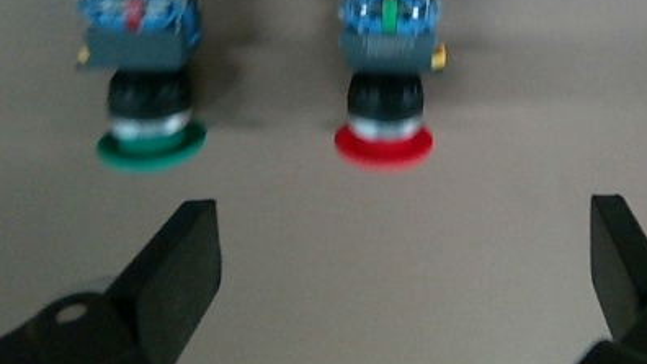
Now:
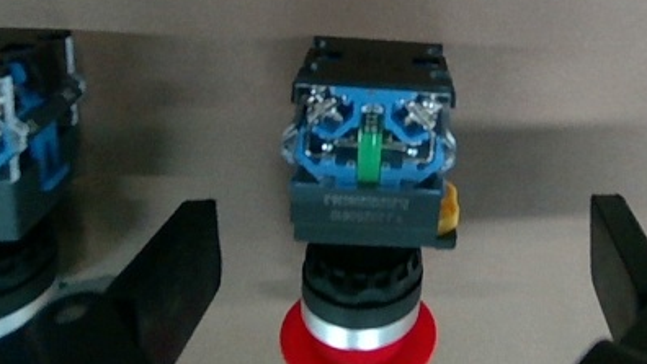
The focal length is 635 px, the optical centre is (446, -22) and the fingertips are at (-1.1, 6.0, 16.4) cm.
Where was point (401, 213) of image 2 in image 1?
[409, 52]
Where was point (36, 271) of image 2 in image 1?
[183, 95]
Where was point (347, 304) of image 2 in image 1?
[375, 112]
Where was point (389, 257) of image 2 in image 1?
[402, 81]
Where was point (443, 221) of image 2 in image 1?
[436, 59]
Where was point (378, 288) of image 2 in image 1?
[395, 101]
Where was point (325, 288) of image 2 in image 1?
[363, 102]
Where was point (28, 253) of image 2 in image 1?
[179, 84]
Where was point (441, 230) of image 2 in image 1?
[435, 66]
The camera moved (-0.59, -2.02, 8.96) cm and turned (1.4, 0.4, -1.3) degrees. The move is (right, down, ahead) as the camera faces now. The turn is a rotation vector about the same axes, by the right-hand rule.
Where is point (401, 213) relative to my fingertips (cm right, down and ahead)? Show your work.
In image 1: (409, 52)
Lens distortion: small
Corrected for the turn = (409, 52) rotated by (-1.4, -0.4, 1.3) degrees = (403, 67)
Disparity in y = 67 - 213 = -146 px
Pixels from centre = 67 - (-22) = 89 px
Depth = (focal length * move down - pixels from centre * move ahead) / disparity = (635 * (-2.02) - 89 * 8.96) / (-146) = (-1282.7 - 797.44) / (-146) = -2080.14 / (-146) = 14.2 cm
Right of the camera = (x - centre x) * depth / focal length = (401 - 446) * 14.2 / 635 = -1.0 cm
Down from the camera = (y - centre y) * depth / focal length = (213 - (-22)) * 14.2 / 635 = 5.3 cm
From the fingertips = (right, down, depth) - fingertips = (-1.0, 5.3, 14.2) - (-1.1, 6.0, 16.4) = (0.1, -0.7, -2.2) cm
Would closing now pinch that exact spot? yes
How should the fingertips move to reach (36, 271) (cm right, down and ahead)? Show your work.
In image 1: (183, 95)
Lens distortion: small
Corrected for the turn = (183, 95) rotated by (-1.4, -0.4, 1.3) degrees = (174, 105)
Disparity in y = 105 - 271 = -166 px
Pixels from centre = 105 - (-22) = 127 px
Depth = (focal length * move down - pixels from centre * move ahead) / disparity = (635 * (-2.02) - 127 * 8.96) / (-166) = (-1282.7 - 1137.92) / (-166) = -2420.62 / (-166) = 14.6 cm
Right of the camera: about -9.6 cm
Down from the camera: about 6.9 cm
From the fingertips = (right, down, depth) - fingertips = (-9.6, 6.9, 14.6) - (-1.1, 6.0, 16.4) = (-8.5, 0.9, -1.8) cm
Would closing now pinch that exact spot? no
